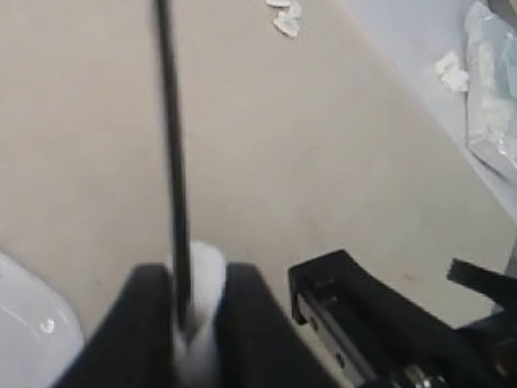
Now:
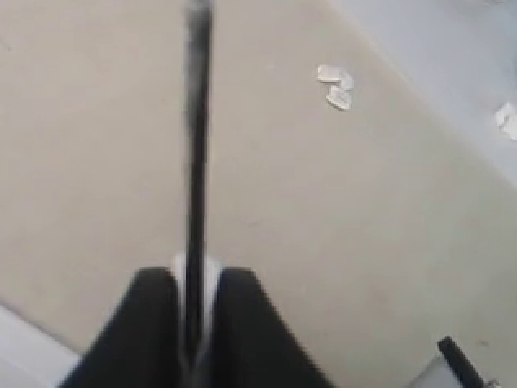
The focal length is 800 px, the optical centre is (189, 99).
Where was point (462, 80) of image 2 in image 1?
[407, 26]
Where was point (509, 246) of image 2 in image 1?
[441, 190]
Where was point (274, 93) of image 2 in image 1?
[221, 9]
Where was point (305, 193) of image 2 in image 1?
[246, 111]
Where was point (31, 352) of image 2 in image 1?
out of view
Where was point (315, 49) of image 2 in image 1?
out of view
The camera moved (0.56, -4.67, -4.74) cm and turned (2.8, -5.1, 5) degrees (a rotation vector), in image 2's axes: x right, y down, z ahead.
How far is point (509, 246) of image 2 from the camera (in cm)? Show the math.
Same point in image 1: (441, 190)
Lens distortion: small
With the camera's turn undone = (441, 190) rotated by (-2.8, 5.1, -5) degrees = (533, 207)
Shift in y = 207 - 246 = -39 px
Pixels from centre = 207 - 99 = 108 px
Depth = (focal length * move down - pixels from centre * move ahead) / shift = (800 * (-4.67) - 108 * (-4.74)) / (-39) = (-3736 - (-511.92)) / (-39) = -3224.08 / (-39) = 82.7 cm
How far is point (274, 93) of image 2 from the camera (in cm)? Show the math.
Same point in image 1: (221, 9)
Lens distortion: small
With the camera's turn undone = (221, 9) rotated by (-2.8, 5.1, -5) degrees = (286, 42)
Shift in y = 42 - 93 = -51 px
Pixels from centre = 42 - 99 = -57 px
Depth = (focal length * move down - pixels from centre * move ahead) / shift = (800 * (-4.67) - (-57) * (-4.74)) / (-51) = (-3736 - 270.18) / (-51) = -4006.18 / (-51) = 78.6 cm
